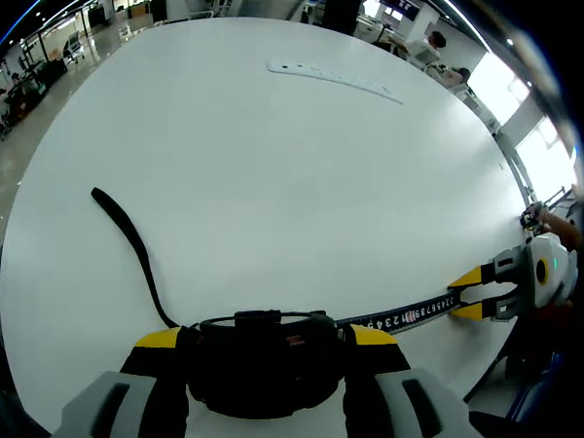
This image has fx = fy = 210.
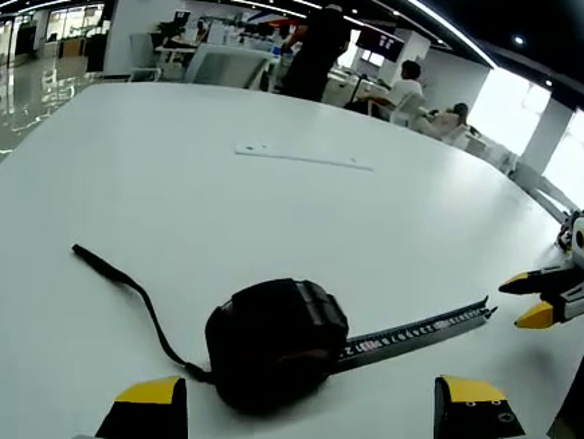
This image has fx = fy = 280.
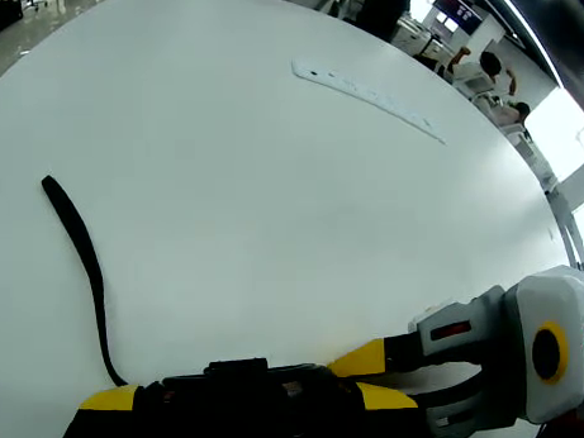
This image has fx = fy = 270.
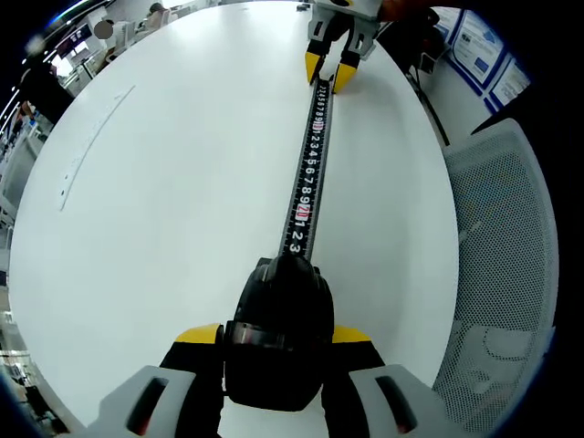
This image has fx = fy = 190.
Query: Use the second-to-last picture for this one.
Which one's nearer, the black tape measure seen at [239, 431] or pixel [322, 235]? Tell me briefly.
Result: The black tape measure seen at [239, 431], I think.
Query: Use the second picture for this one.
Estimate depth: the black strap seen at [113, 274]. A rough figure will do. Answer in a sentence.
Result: Its depth is about 8 inches.
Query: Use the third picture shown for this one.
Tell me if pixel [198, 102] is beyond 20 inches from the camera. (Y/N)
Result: N
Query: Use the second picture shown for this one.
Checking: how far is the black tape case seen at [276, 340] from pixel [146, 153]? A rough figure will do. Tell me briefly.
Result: Around 16 inches, point to point.
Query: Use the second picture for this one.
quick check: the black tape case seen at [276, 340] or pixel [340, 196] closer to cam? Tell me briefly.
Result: The black tape case seen at [276, 340], I think.
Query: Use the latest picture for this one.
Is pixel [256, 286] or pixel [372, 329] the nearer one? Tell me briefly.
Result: pixel [256, 286]
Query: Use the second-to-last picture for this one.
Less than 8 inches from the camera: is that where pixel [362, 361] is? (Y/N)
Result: Y
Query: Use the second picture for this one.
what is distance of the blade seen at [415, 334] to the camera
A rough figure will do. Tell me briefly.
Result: 9 inches.
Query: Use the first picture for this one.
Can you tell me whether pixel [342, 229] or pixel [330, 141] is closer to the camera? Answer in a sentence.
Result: Pixel [342, 229] is the nearer one.
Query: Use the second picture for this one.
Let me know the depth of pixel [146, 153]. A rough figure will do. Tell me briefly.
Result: Close to 16 inches.
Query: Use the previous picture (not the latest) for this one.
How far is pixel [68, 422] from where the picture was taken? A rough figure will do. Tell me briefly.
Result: Depth: 3 inches.
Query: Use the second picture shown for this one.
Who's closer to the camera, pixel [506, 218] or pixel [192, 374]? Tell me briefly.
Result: Pixel [192, 374].
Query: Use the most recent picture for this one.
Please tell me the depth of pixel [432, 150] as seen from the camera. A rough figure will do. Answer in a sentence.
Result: I'd say 7 inches.
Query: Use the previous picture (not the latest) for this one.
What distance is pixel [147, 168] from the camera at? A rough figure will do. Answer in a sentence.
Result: The camera is 7 inches from pixel [147, 168].
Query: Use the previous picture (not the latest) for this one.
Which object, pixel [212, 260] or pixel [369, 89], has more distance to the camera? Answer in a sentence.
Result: Pixel [369, 89] lies farther out.
